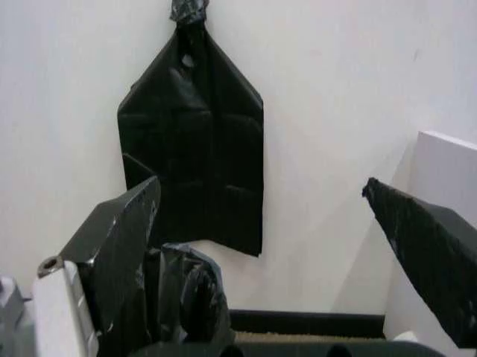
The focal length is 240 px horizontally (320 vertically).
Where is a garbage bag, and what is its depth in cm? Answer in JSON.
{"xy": [191, 114], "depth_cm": 50.9}
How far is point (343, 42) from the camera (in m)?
0.48
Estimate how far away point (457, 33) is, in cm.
46.2
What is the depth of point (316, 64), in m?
0.49
